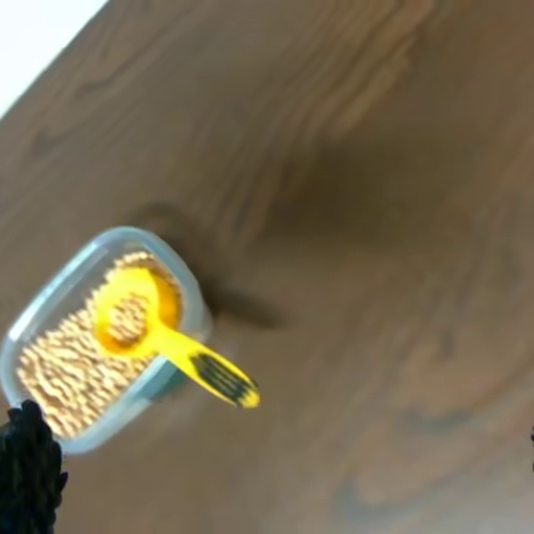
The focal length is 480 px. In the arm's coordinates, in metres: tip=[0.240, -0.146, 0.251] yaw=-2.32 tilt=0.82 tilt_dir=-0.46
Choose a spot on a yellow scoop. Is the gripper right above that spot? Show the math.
Yellow scoop: at (138, 298)
Going straight down, the gripper lands at: (389, 440)
Error right in the image: about -0.177 m
Error up in the image: about 0.102 m
Image right, in the arm's axes = (cos(yaw), sin(yaw)) = (cos(-2.32), sin(-2.32)) = (-0.681, -0.732)
Image up, in the arm's axes = (-sin(yaw), cos(yaw)) = (0.732, -0.681)
Move = error right * image right + error up * image up = -0.177 * (-0.681, -0.732) + 0.102 * (0.732, -0.681) = (0.195, 0.060) m
New position = tip + move = (0.240, -0.146) + (0.195, 0.060) = (0.435, -0.086) m
Length of the move = sqrt(0.195^2 + 0.060^2) = 0.204 m
Lined up (within 0.02 m)? 0.204 >= 0.02, so no
